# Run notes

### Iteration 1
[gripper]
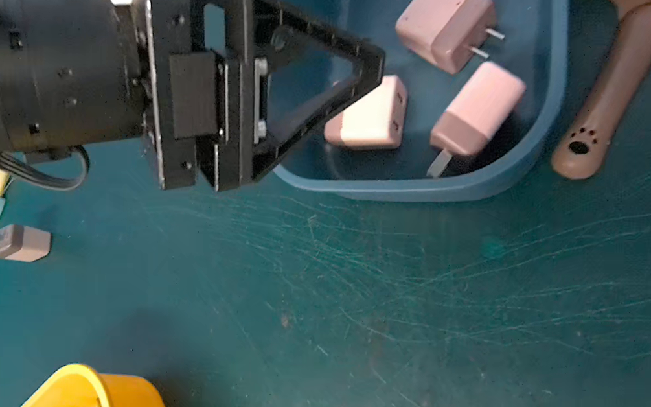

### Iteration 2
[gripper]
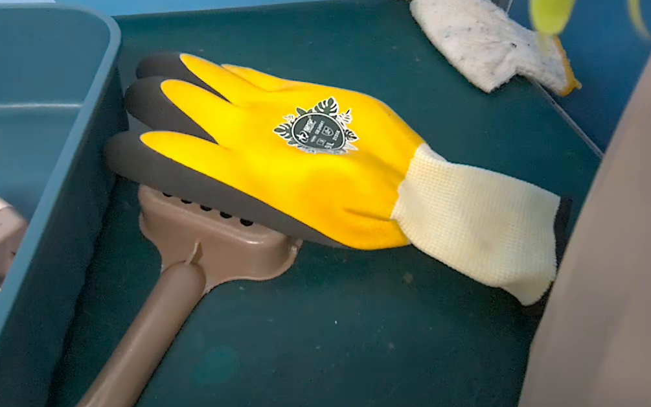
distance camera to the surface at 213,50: 35.6 cm
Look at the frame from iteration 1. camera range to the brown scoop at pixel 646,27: 25.0 cm
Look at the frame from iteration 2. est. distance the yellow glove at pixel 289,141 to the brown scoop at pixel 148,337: 10.8 cm
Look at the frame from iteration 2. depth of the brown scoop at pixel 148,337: 17.7 cm
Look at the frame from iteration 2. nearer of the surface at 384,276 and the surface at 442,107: The surface at 384,276
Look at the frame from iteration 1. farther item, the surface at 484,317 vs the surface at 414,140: The surface at 414,140
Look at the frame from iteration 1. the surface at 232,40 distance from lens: 15.1 cm
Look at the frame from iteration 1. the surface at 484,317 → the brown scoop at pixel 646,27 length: 16.3 cm
